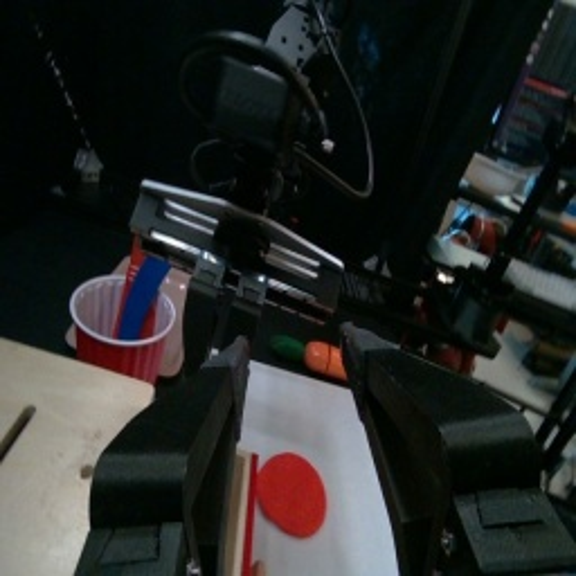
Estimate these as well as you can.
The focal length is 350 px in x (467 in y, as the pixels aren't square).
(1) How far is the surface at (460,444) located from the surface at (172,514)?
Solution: 6 cm.
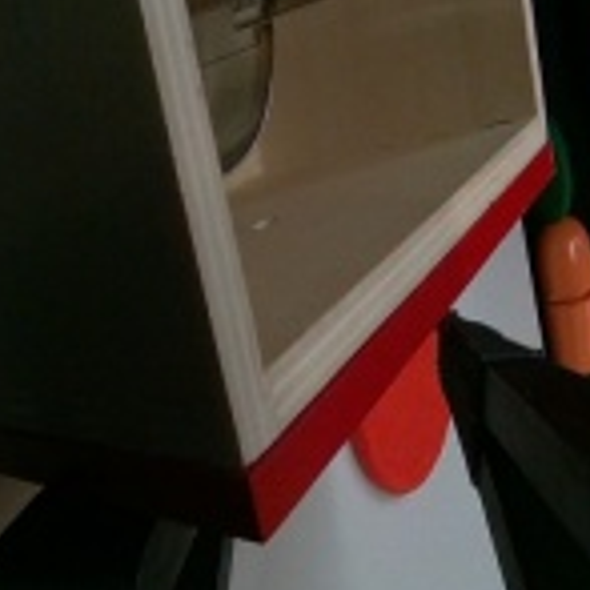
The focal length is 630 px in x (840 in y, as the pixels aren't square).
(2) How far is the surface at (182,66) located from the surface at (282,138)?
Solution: 11 cm.
